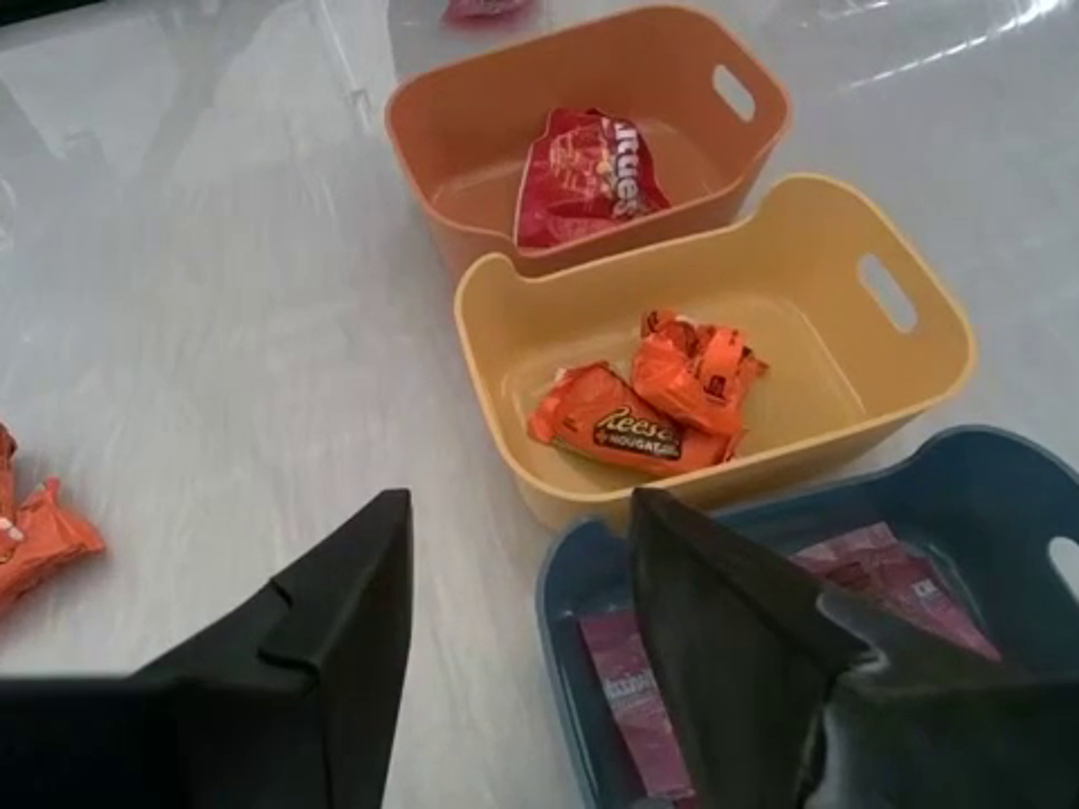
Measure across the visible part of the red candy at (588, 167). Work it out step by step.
Actual span ≈ 6.0 cm
Opposite edges: (521, 191), (648, 146)
Apparent span = √((648 - 521)² + (191 - 146)²) = 135 px
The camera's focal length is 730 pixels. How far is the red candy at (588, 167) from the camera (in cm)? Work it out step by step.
Distance from the camera = focal length × actual span / apparent span = 730 × 6.0 / 135 = 32.4 cm
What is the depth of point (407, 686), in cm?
24.7
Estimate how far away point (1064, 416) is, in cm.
27.3
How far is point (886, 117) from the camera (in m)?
0.364
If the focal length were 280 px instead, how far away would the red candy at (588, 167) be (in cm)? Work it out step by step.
Distance from the camera = focal length × actual span / apparent span = 280 × 6.0 / 135 = 12.4 cm
